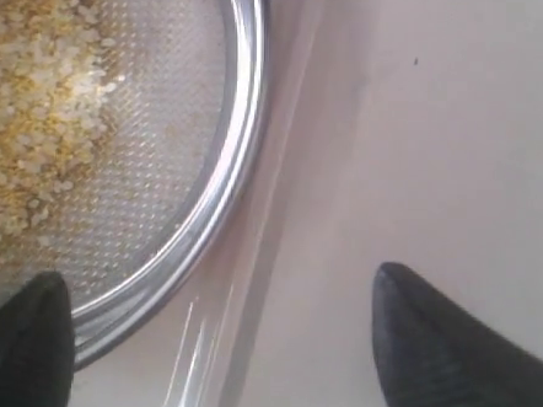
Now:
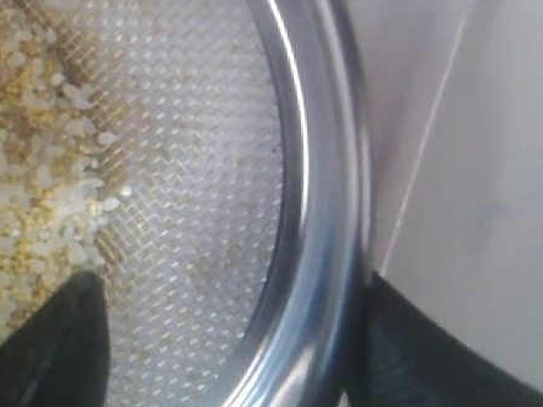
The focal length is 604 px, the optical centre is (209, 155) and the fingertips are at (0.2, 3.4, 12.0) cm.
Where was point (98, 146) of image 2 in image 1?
[102, 48]
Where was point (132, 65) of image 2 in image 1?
out of view
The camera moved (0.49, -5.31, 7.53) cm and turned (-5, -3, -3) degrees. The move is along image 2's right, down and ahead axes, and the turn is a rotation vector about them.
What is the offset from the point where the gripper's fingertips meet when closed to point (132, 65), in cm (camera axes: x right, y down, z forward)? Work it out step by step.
In image 1: out of view, so can't triangulate
Estimated depth ≈ 13.8 cm
Right of the camera = (x − centre x) × depth / focal length = (132 − 209) × 13.8 / 604 = -1.8 cm
Down from the camera = (y − centre y) × depth / focal length = (65 − 155) × 13.8 / 604 = -2.1 cm
Offset = (right, down, depth) − fingertips = (-1.8, -2.1, 13.8) − (0.2, 3.4, 12.0) = (-2.0, -5.5, 1.8) cm
Between the fingers? no
